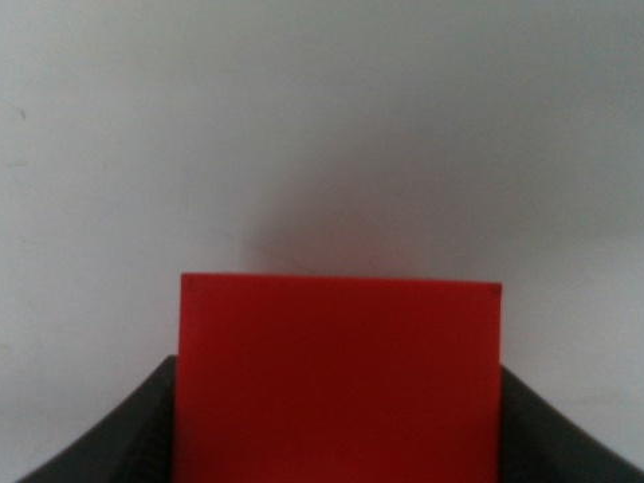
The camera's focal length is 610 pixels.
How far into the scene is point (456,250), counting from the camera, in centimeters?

15.1 centimeters

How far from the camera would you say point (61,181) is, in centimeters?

15.4 centimeters

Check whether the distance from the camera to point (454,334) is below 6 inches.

yes

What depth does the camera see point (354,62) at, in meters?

0.149 meters

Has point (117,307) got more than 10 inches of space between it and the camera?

no

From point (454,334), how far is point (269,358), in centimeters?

3.0 centimeters

